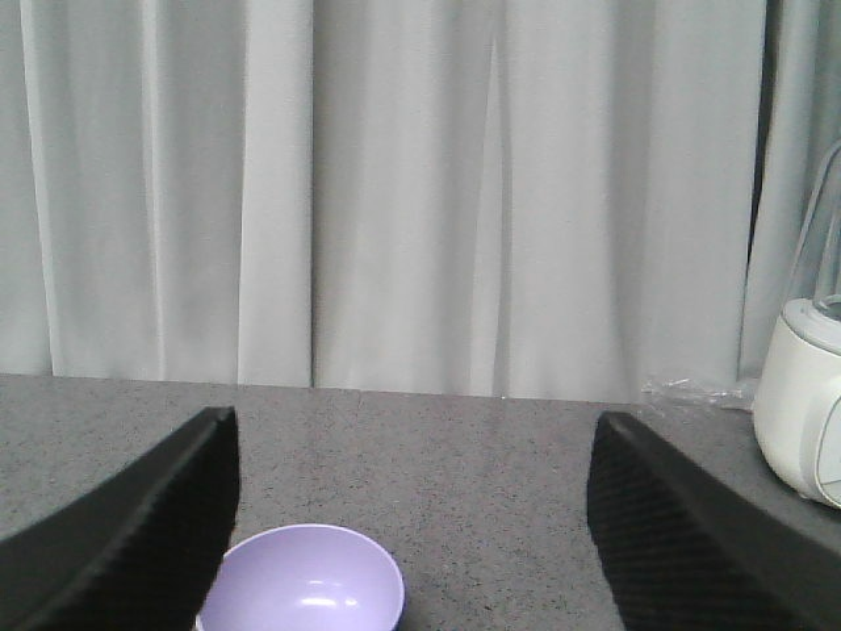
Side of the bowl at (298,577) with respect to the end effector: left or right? left
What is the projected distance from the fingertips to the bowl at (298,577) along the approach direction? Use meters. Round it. 0.28
